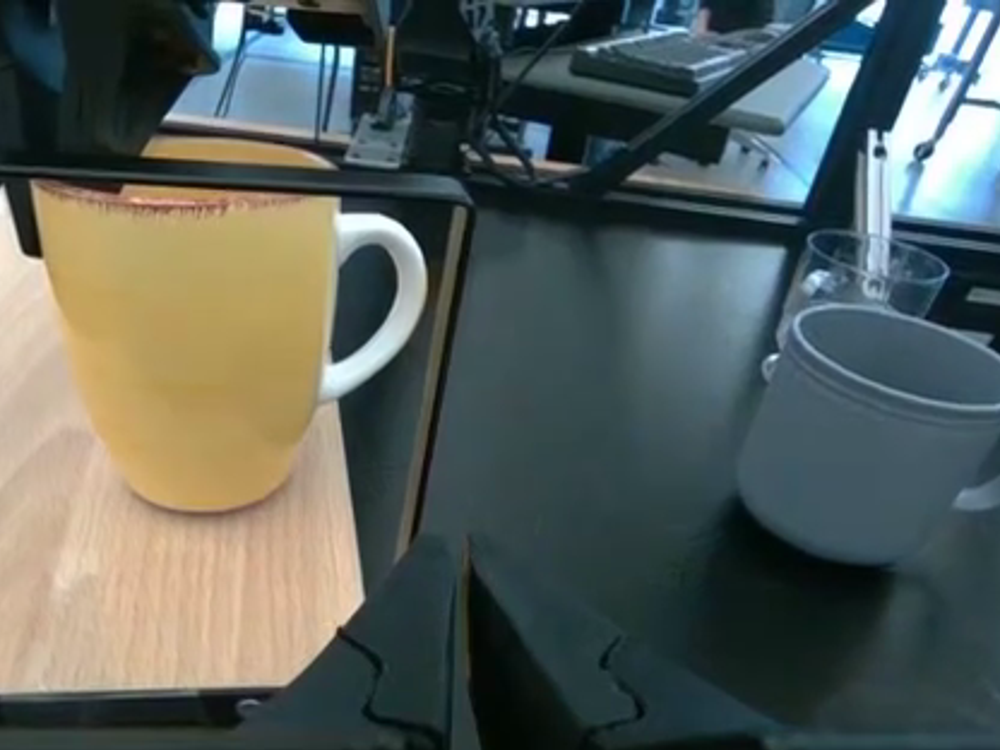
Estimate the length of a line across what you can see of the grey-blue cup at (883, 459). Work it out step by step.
Real size ≈ 11.1 cm
Edge pixels: (831, 558), (951, 330)
Size in the image = sqrt((951 - 831)^2 + (558 - 330)^2) = 258 px
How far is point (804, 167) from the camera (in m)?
0.786
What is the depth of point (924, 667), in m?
0.305
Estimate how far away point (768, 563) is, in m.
0.345
